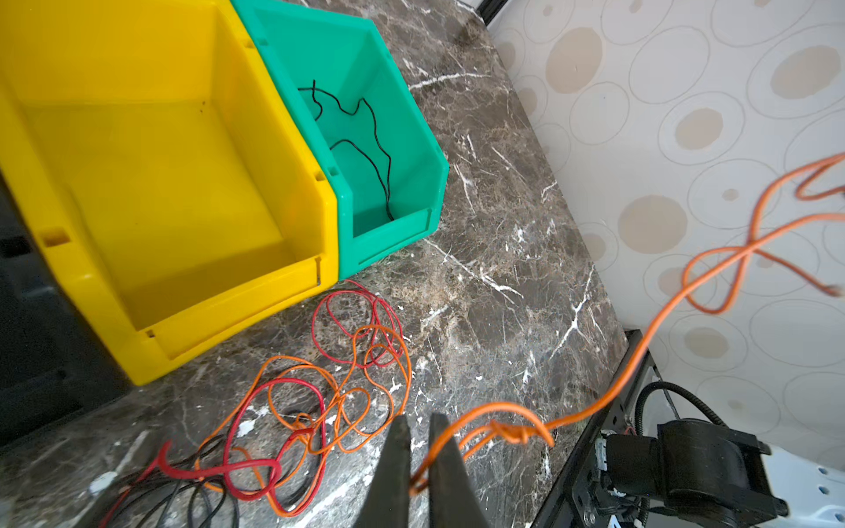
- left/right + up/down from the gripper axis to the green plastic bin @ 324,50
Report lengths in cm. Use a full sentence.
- To center the green plastic bin @ 324,50 on the tool axis, the gripper moves 8 centimetres to the left and 13 centimetres up.
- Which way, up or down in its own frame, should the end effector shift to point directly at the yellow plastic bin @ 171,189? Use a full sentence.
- In the gripper's frame, the vertical direction toward the yellow plastic bin @ 171,189 is up.
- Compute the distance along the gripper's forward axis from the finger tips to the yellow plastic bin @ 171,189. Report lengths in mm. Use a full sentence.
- In the gripper's forward direction, the gap from the tips to the yellow plastic bin @ 171,189 measures 142 millimetres.
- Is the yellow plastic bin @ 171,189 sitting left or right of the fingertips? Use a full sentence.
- For alignment with the yellow plastic bin @ 171,189, the direction of travel is left.
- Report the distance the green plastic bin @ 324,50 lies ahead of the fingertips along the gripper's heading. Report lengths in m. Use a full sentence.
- Depth-wise, along the approach, the green plastic bin @ 324,50 lies in front of the fingers by 0.24 metres.
